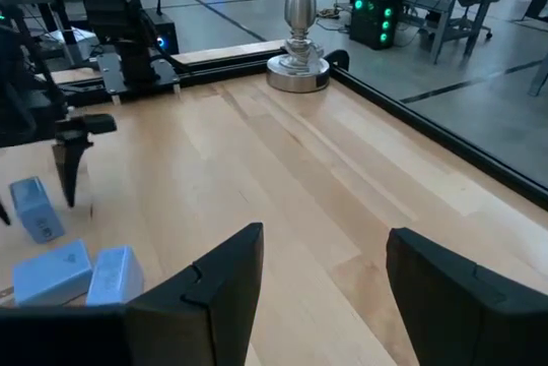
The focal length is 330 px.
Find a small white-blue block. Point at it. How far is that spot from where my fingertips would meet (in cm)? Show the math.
Where the fingertips would meet: pixel (328, 236), depth ~ 10.9 cm
Small white-blue block: pixel (119, 281), depth ~ 25.8 cm
Ahead = object depth - fingertip depth = 25.8 - 10.9 = 14.9 cm
Right of the fingertips ~ -15.0 cm
Down from the fingertips ~ 6.0 cm
Total distance = sqrt(ahead**2 + right**2 + down**2) = sqrt(14.9**2 + (-15.0)**2 + 6.0**2) = 22.0 cm
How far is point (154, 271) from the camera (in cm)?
31.9
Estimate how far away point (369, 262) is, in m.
0.337
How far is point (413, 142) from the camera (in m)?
0.518
